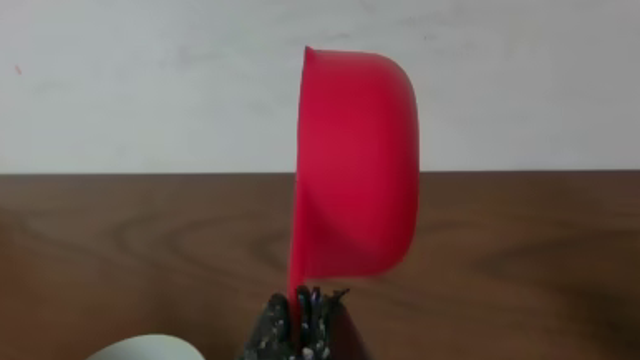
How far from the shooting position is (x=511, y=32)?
0.381 m

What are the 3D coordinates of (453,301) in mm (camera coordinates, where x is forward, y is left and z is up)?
(368, -89, -81)

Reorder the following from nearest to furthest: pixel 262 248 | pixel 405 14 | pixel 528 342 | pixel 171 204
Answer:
pixel 528 342 → pixel 405 14 → pixel 262 248 → pixel 171 204

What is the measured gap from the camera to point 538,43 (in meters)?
0.379

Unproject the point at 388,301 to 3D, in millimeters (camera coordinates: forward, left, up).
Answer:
(386, -48, -85)

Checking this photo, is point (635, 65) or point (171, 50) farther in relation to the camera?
point (171, 50)

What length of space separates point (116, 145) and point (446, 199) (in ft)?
1.393

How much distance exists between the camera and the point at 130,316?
46.6 cm

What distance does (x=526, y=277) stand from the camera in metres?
0.363

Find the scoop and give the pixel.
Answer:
(357, 163)

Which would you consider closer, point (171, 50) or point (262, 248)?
point (262, 248)

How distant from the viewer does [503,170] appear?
45.6 centimetres

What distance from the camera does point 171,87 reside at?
1.834 ft

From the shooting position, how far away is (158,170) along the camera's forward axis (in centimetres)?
66.3

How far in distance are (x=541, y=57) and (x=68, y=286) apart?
480mm

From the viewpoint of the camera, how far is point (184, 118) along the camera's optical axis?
0.581 m

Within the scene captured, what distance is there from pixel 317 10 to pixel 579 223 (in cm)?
25.2

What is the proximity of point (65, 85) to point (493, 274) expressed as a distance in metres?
0.531
